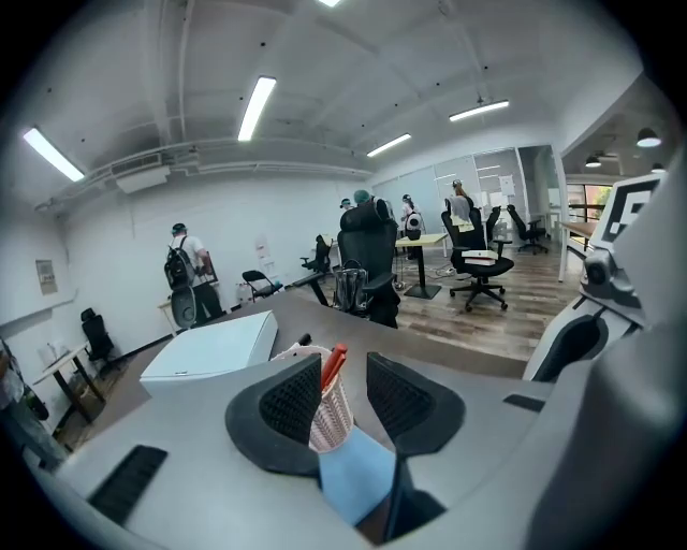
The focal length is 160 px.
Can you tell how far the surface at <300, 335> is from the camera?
0.41 meters
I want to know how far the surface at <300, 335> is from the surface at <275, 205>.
3.80 meters
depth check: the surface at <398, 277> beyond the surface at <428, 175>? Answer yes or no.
no
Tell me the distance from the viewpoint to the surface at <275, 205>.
3.43 meters
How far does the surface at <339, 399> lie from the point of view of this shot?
0.14 meters
